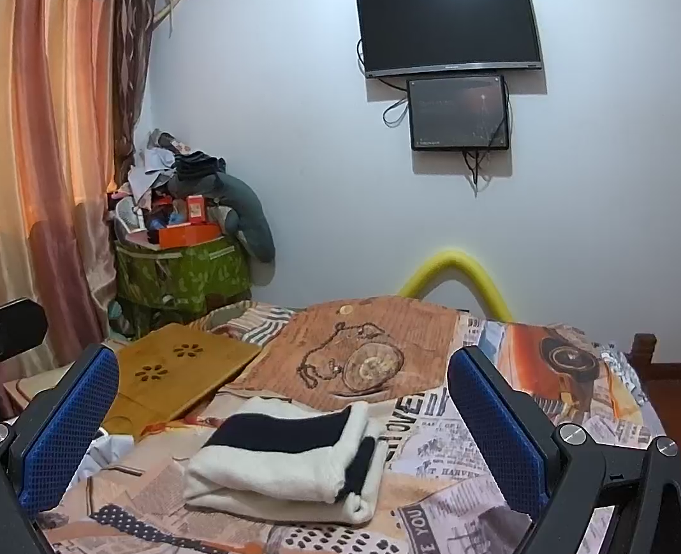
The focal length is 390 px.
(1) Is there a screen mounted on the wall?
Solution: Yes, a dark screen is mounted high on the wall.
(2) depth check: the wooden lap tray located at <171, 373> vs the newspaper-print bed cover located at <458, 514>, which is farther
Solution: The wooden lap tray
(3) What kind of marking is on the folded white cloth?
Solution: It has a wide, dark band across it.
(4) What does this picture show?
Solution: It shows a bedroom seen from between two blue-padded gripper fingers, with folded fabric on a bed, a curtain on the left and a heaped green container in the corner.
